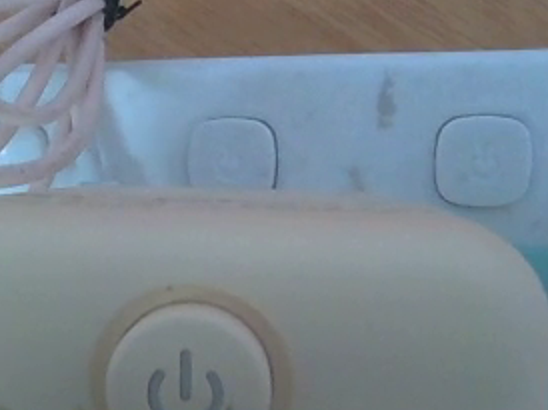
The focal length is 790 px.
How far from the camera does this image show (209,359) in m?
0.060

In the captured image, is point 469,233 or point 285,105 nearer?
point 469,233

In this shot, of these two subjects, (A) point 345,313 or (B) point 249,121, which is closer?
(A) point 345,313

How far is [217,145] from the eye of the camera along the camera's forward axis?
0.139 metres

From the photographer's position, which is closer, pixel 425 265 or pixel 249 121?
pixel 425 265

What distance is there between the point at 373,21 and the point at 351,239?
0.366 feet

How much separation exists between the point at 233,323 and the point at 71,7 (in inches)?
3.41

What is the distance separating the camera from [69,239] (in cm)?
6.2

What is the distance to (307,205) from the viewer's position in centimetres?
7.0

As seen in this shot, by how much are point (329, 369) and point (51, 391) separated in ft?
0.072

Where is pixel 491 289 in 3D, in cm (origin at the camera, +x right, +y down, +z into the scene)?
(1.7, 0.7, 6.3)

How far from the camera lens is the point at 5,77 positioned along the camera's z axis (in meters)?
0.130

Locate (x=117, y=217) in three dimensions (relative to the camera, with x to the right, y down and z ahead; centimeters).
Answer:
(-1.3, 0.1, 6.3)

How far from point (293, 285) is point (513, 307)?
0.018 m

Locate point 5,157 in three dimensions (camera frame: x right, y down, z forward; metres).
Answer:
(-0.049, -0.009, 0.139)

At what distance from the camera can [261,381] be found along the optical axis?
2.38 inches

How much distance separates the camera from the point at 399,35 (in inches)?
6.53

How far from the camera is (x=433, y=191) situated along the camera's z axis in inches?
5.36

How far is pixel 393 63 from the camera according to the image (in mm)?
137

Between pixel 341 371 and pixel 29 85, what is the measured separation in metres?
0.086

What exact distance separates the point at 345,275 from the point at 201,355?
0.013m
